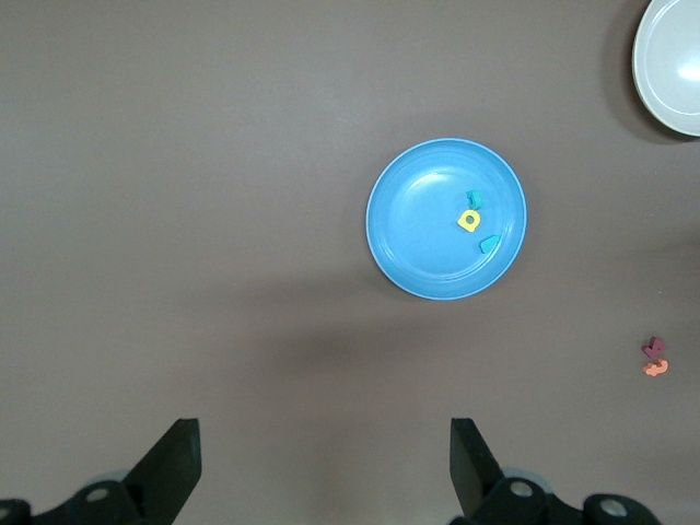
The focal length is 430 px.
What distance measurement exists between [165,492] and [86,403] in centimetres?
55.9

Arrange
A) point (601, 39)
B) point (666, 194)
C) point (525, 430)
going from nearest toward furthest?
point (601, 39), point (666, 194), point (525, 430)

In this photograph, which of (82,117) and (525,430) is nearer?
(82,117)

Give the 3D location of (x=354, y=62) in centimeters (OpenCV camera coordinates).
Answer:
(0.2, -24.3, 50.0)

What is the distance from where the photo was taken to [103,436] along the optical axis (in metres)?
0.583

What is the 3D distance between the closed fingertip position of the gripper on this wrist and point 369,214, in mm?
374

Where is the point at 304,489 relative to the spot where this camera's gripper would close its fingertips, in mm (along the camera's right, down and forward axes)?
(-60, 258, 442)

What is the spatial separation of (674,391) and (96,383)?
0.800m

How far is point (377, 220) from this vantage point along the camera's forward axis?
0.524m

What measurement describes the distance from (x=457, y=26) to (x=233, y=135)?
29.6 centimetres

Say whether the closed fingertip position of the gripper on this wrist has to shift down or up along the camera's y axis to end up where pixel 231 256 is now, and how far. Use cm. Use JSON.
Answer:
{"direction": "up", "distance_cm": 7.6}

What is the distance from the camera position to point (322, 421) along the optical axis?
1.925ft

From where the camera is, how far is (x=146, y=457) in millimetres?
121

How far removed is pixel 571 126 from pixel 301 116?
33.3 centimetres

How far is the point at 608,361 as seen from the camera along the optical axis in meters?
0.581

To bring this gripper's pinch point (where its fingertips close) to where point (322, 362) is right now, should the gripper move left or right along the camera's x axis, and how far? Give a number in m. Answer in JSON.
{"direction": "left", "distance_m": 0.032}

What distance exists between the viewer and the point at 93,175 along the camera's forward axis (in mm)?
517

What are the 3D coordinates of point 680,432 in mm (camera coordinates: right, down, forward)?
(471, 238, 605)

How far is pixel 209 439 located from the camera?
1.927ft

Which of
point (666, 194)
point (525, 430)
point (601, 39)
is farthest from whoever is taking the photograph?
point (525, 430)

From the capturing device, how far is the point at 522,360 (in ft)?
1.894

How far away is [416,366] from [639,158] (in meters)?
0.391

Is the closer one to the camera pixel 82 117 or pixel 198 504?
pixel 82 117

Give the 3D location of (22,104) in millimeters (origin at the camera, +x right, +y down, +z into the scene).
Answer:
(-393, -193, 500)

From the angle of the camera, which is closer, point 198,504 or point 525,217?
point 525,217

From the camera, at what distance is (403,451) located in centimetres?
59.9

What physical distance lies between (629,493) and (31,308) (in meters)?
0.878
